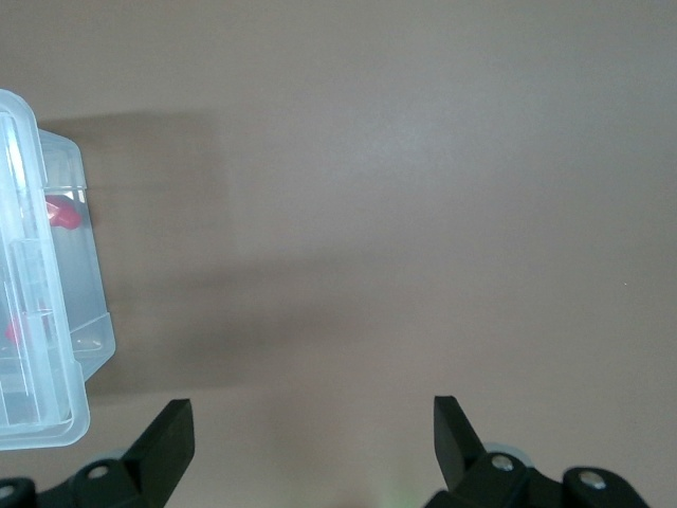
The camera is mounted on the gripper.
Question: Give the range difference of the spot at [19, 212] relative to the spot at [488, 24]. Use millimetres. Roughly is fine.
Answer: approximately -124 millimetres

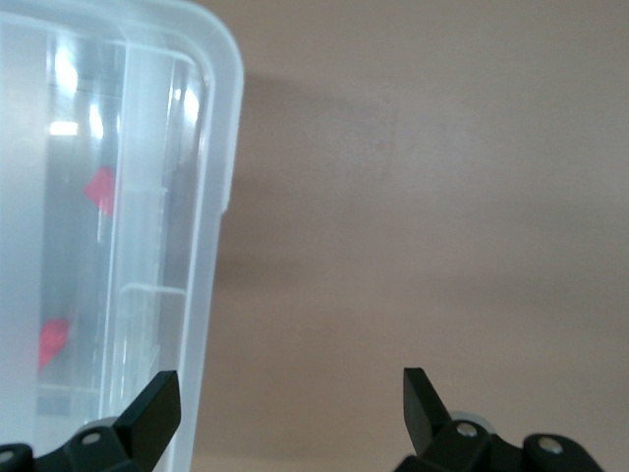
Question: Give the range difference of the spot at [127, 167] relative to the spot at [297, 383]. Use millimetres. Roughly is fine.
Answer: approximately -129 millimetres

